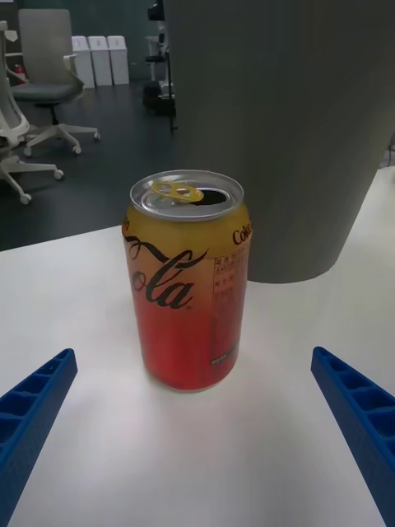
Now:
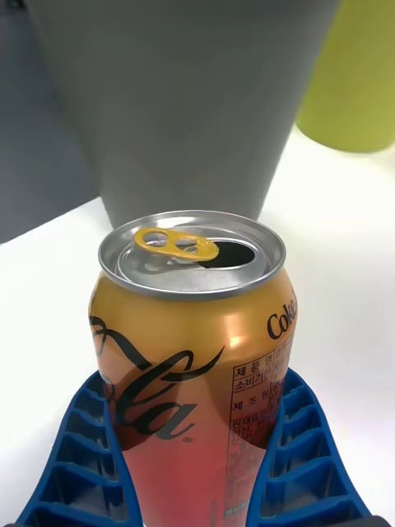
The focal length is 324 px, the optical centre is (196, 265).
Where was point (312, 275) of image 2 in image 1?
out of view
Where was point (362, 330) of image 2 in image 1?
out of view
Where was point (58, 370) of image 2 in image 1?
[101, 334]
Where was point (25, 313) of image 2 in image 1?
[87, 283]
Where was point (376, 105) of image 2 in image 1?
out of view
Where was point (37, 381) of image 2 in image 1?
[78, 340]
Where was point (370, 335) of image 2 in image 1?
out of view
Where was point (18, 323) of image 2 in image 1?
[78, 289]
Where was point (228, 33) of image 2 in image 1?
out of view
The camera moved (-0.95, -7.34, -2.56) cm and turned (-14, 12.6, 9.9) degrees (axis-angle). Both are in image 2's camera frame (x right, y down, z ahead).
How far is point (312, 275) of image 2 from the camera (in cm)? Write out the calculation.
In image 1: out of view, so can't triangulate
Depth ≈ 32.8 cm
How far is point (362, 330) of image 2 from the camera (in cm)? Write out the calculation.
In image 1: out of view, so can't triangulate
Depth ≈ 28.9 cm
